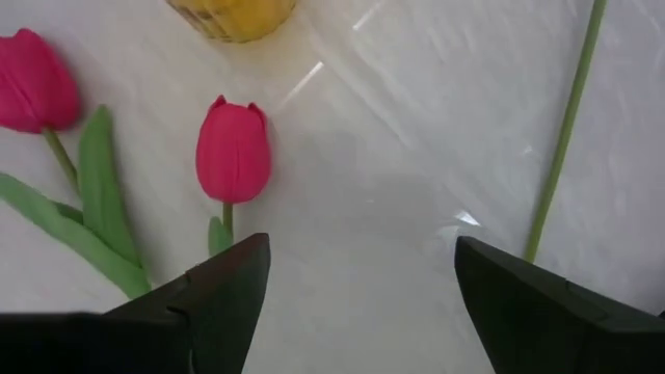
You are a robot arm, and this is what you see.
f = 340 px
Query: In a left-to-right mirrored copy of this picture, which half holds the leaf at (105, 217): right or left?
1. right
2. left
Result: 1
Query: If the image were flipped top to bottom before planning, on which side, left or right, would the leaf appear?
1. left
2. right
Result: 1
